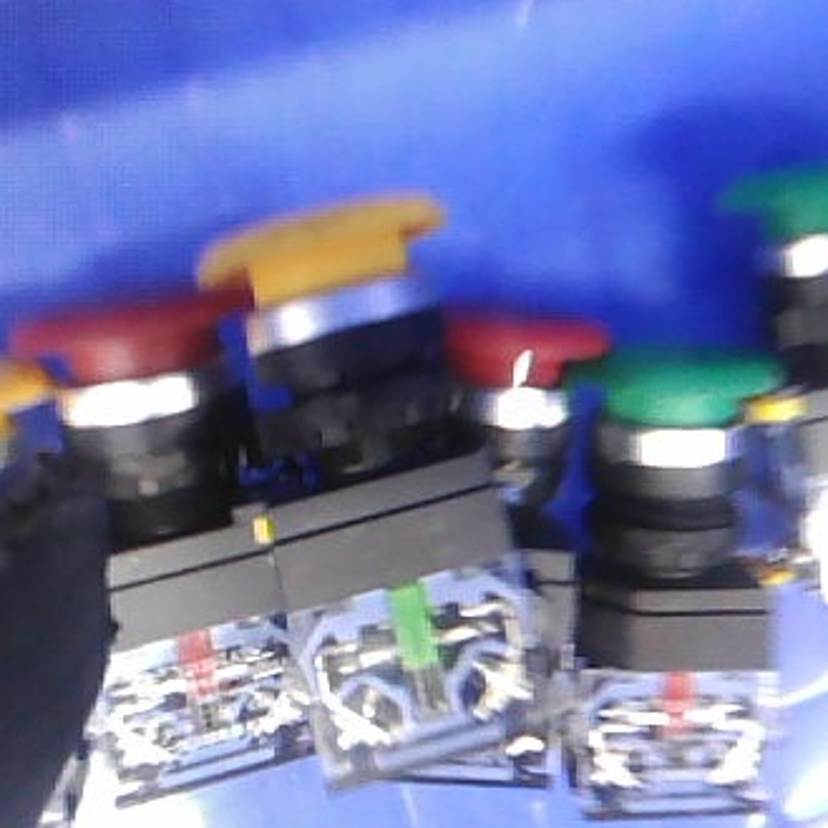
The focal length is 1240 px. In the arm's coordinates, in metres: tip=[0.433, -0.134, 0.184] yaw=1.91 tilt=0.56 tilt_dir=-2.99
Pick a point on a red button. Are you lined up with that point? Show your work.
Red button: at (499, 351)
Where the gripper would land: (473, 568)
Error right in the picture ≈ 0.004 m
Error up in the picture ≈ 0.033 m
Picture right, in the arm's axes = (cos(yaw), sin(yaw)) = (cos(1.91), sin(1.91)) = (-0.333, 0.943)
Picture up, in the arm's axes = (-sin(yaw), cos(yaw)) = (-0.943, -0.333)
Move = error right × picture right + error up × picture up = 0.004 × (-0.333, 0.943) + 0.033 × (-0.943, -0.333) = (-0.032, -0.007) m
Target = tip + move = (0.433, -0.134) + (-0.032, -0.007) = (0.401, -0.141) m
Distance to move = √((-0.032)² + (-0.007)²) = 0.033 m
Lined up (within 0.02 m)? 0.033 ≥ 0.02, so no
